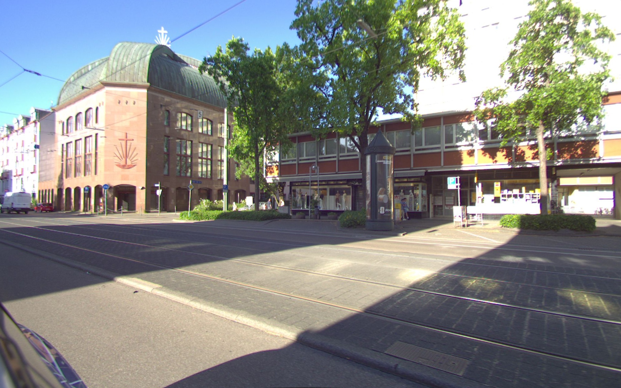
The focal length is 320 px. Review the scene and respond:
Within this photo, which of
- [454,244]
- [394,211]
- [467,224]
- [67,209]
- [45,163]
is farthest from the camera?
[45,163]

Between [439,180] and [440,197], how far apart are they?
3657 millimetres

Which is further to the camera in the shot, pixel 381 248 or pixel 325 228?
pixel 325 228

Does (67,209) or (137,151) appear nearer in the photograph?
(137,151)

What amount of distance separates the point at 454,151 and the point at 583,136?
7.27 m

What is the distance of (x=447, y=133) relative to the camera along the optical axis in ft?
79.6

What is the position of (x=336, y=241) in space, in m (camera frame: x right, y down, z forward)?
(1.20, 1.83, 12.66)

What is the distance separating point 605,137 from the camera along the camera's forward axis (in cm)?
1915

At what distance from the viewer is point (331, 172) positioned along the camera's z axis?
1167 inches

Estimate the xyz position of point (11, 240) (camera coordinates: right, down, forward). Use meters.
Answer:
(-10.59, 1.67, 11.59)

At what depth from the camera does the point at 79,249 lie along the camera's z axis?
9.48m

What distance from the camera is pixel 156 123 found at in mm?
43171

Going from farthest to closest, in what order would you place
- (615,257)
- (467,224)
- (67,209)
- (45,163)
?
1. (45,163)
2. (67,209)
3. (467,224)
4. (615,257)

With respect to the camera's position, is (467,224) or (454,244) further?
(467,224)

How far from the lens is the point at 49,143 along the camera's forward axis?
59.8m

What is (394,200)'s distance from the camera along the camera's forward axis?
1746 cm

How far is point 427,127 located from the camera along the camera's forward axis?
25059mm

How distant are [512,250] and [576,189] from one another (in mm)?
47423

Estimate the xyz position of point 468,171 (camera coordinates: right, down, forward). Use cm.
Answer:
(1262, -164, 2500)

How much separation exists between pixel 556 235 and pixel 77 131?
57231 millimetres

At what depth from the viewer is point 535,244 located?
12.8 meters

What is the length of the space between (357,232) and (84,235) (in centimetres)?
1253

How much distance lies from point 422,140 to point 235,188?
1436 inches
